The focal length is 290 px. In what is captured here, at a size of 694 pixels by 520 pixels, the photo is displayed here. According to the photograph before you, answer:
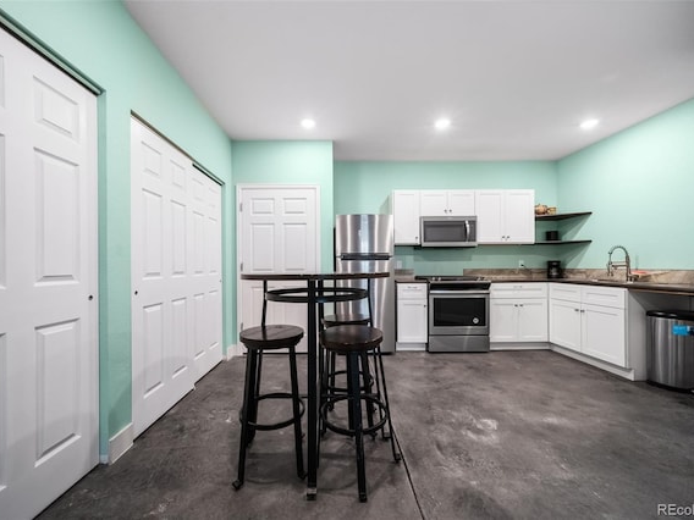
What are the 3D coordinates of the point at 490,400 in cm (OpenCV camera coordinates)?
(117, 114, 235)

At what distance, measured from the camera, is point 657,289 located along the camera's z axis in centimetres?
248

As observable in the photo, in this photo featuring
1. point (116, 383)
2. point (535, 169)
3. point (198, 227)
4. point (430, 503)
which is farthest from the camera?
point (535, 169)

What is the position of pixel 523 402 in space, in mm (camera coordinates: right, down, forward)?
(1420, 1143, 2323)

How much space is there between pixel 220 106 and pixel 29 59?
1680 mm

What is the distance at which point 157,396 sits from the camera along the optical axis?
2.03 meters

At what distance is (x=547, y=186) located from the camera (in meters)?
4.47

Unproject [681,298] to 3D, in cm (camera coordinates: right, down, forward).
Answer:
(321, 37, 278)

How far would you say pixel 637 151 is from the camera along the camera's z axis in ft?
10.6

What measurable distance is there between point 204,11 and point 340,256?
2.45 metres

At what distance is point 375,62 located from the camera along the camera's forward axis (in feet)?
7.15

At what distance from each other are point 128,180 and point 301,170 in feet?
6.81

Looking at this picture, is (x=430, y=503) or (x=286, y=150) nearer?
(x=430, y=503)

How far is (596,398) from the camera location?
239cm

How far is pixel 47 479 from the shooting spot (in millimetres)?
1280

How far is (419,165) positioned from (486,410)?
3.46 m

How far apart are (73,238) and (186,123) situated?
1461mm

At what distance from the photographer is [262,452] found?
5.62 feet

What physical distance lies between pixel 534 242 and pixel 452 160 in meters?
1.68

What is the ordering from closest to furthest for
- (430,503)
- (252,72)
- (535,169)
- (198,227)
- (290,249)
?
1. (430,503)
2. (252,72)
3. (198,227)
4. (290,249)
5. (535,169)

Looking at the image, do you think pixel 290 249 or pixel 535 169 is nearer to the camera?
pixel 290 249

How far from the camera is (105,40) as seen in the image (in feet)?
5.08

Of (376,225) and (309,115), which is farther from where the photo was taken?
(376,225)
